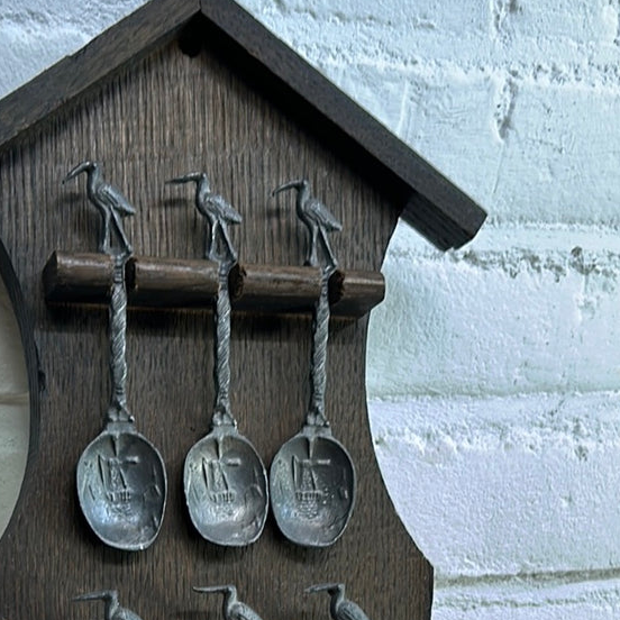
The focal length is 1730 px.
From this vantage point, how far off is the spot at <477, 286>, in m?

0.616 m

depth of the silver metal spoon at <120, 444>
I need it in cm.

51.8 cm

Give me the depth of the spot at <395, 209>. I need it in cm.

55.1 cm

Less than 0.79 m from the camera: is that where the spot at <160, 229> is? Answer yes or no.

yes

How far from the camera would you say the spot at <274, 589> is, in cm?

53.8 cm

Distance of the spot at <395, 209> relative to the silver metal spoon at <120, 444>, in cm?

12.0 cm

